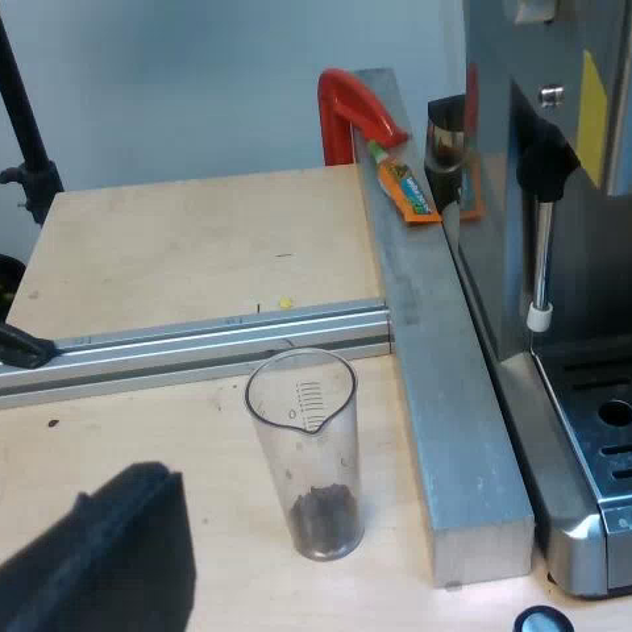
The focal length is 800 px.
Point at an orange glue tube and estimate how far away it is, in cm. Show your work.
Position in the image: (398, 181)
Edges: (386, 193), (412, 176)
Span in the image = sqrt((412 - 386)^2 + (193 - 176)^2) = 31 px
Physical span: about 2.4 cm
Depth = focal length * physical span / span in the image = 800 * 2.4 / 31 = 61.9 cm
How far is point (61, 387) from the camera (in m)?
0.526
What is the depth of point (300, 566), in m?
0.429
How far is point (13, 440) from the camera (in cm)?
50.7
